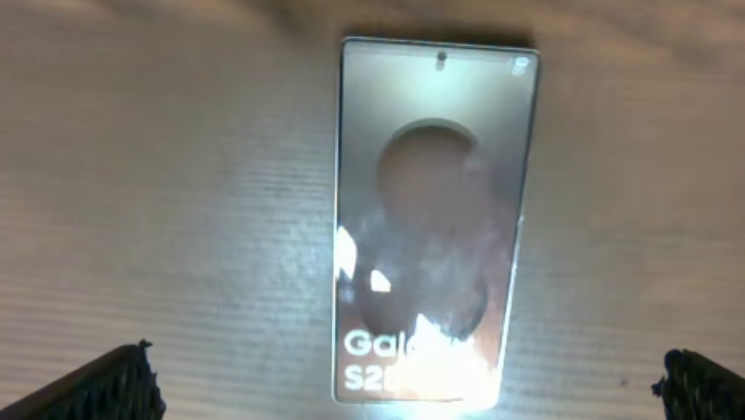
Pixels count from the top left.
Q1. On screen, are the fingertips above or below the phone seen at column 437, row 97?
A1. below

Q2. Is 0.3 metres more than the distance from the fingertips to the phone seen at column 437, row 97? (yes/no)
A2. yes

